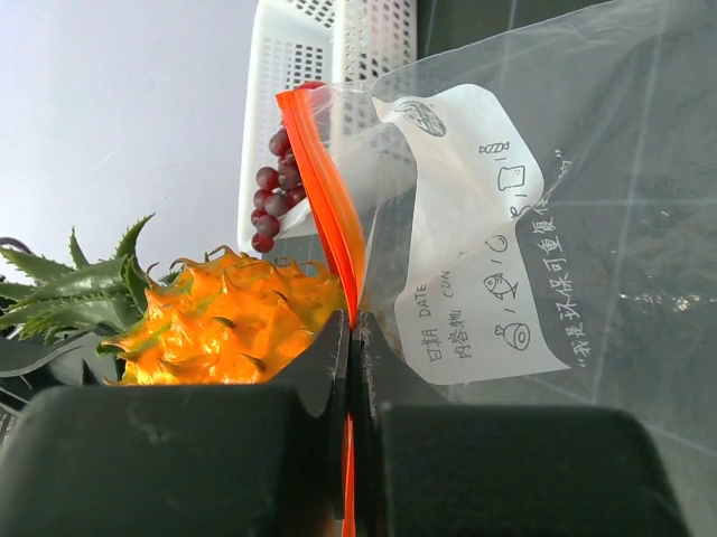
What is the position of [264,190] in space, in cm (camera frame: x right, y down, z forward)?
(-8.3, -6.7, 38.1)

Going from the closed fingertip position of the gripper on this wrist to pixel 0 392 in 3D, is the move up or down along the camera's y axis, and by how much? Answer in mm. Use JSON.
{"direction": "down", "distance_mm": 50}

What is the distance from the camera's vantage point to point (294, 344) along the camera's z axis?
14.8 cm

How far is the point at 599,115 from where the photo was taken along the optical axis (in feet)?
0.798

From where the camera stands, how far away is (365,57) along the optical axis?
34.5cm

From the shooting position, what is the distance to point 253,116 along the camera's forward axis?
0.546 m

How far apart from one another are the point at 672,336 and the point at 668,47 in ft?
0.471

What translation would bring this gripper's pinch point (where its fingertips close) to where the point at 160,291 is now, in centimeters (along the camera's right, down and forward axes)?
(-7.6, -0.9, 2.4)

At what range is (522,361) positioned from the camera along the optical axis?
23.5 cm

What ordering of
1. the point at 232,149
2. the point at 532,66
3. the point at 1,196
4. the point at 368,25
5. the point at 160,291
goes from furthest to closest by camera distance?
the point at 232,149 > the point at 1,196 > the point at 368,25 > the point at 532,66 > the point at 160,291

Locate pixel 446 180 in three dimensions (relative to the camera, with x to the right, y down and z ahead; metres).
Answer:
(0.040, -0.041, 0.205)

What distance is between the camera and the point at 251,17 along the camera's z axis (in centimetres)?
77.3

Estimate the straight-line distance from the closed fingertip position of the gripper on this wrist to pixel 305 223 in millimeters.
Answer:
236

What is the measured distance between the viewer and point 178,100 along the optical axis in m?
0.739

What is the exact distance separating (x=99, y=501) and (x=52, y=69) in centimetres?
83.2

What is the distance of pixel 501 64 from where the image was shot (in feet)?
1.018

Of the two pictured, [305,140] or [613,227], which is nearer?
[305,140]

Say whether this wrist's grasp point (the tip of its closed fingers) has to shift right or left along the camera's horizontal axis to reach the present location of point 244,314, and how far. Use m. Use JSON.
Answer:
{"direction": "left", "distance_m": 0.037}

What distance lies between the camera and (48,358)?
0.693 feet

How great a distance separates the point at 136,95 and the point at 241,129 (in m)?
0.174

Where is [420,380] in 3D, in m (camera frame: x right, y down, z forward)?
(0.012, 0.022, 0.087)

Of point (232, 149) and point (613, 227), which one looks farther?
point (232, 149)

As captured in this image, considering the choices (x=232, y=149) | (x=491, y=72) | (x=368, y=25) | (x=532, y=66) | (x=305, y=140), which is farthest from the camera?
(x=232, y=149)

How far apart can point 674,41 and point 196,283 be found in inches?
9.95

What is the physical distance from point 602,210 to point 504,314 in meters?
0.078

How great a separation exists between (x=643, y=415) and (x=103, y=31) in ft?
2.750
